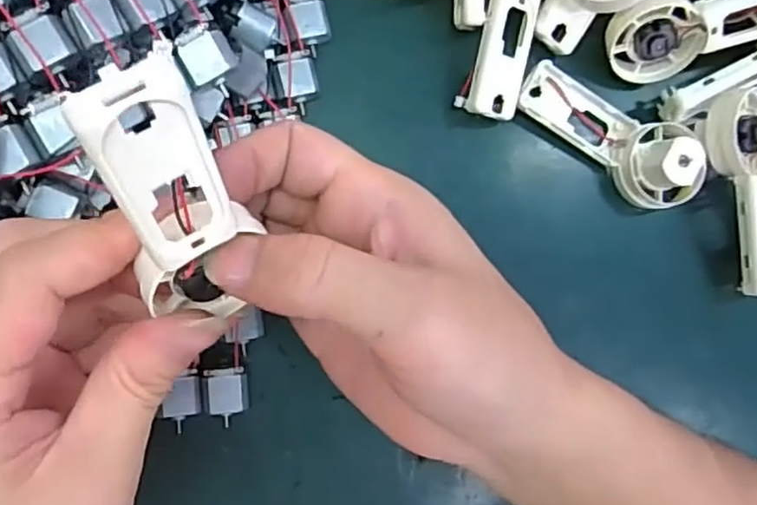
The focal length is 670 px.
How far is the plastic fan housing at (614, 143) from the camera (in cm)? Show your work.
Edge pixels: (520, 93), (704, 183)
Actual size: about 9.5 cm
Apparent size = sqrt((704 - 520)^2 + (183 - 93)^2) = 205 px
Distance = focal length * actual size / apparent size = 670 * 9.5 / 205 = 31.0 cm
